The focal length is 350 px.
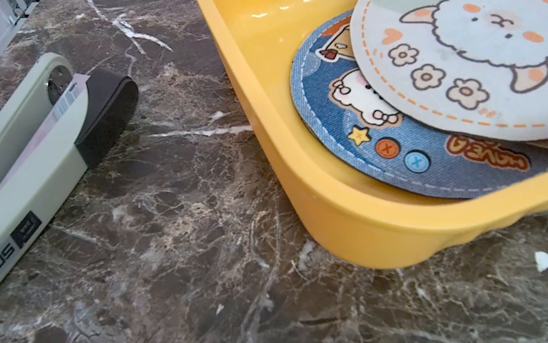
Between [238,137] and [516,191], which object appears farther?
[238,137]

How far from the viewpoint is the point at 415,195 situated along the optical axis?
0.192 m

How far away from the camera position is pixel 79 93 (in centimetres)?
22.0

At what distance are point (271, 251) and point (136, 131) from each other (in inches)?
4.84

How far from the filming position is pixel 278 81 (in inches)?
9.59

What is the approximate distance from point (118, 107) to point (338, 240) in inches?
6.30

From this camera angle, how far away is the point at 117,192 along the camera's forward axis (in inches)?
8.10

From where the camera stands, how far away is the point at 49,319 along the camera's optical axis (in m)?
0.166

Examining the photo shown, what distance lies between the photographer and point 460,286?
16.8 cm

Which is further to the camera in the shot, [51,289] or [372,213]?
[51,289]

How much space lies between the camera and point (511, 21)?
0.234 m

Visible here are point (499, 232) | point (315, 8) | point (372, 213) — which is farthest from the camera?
point (315, 8)

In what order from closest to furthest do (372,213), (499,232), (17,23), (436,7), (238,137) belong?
(372,213) → (499,232) → (238,137) → (436,7) → (17,23)

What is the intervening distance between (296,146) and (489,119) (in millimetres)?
132

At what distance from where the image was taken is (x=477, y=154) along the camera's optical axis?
19.9 cm

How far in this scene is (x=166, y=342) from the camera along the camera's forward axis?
0.158 metres

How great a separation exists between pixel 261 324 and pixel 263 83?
146 millimetres

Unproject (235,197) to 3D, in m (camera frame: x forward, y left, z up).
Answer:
(0.201, 0.023, -0.014)

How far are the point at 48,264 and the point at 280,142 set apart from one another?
0.145 meters

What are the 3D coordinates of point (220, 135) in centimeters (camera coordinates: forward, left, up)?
(22.9, 3.6, 2.2)

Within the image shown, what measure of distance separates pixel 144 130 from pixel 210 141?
0.048 metres

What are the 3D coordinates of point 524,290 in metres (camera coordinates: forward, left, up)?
(0.167, -0.115, -0.051)

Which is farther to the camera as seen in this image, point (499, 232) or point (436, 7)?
point (436, 7)
